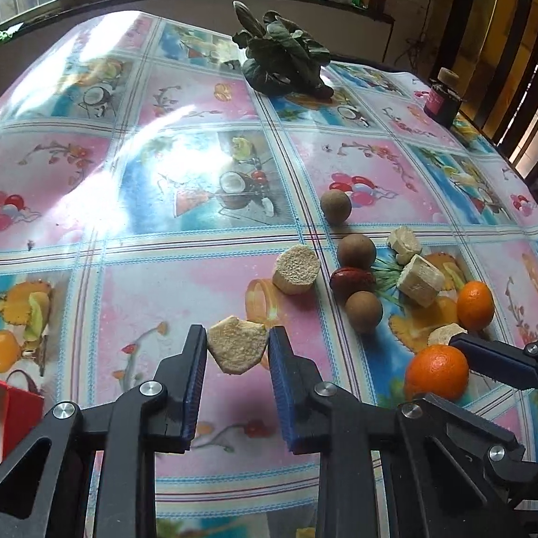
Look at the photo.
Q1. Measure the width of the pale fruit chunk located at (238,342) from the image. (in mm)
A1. 24 mm.

